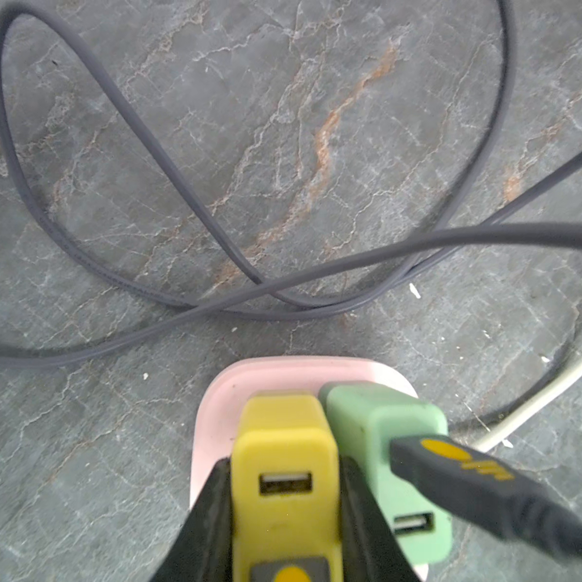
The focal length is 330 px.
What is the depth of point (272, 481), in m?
0.078
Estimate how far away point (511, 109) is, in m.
0.196
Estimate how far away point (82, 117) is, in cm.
16.7
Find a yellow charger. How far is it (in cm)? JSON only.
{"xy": [284, 453], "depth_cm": 7.7}
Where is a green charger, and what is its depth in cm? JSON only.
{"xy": [375, 415], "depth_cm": 10.0}
